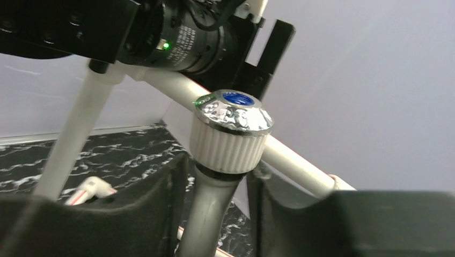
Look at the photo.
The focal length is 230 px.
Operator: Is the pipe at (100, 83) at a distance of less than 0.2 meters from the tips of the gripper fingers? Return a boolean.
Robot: true
